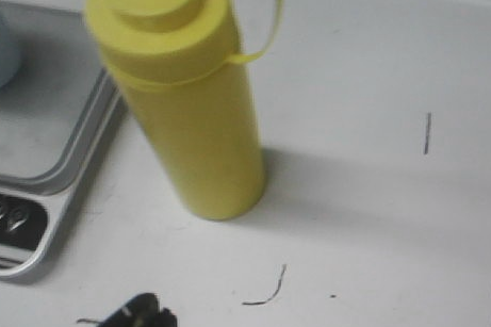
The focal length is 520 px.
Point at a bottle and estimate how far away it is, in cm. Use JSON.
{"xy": [160, 19], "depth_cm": 20.9}
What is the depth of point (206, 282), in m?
0.330
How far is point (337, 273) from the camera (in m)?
0.336
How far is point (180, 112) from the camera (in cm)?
24.2
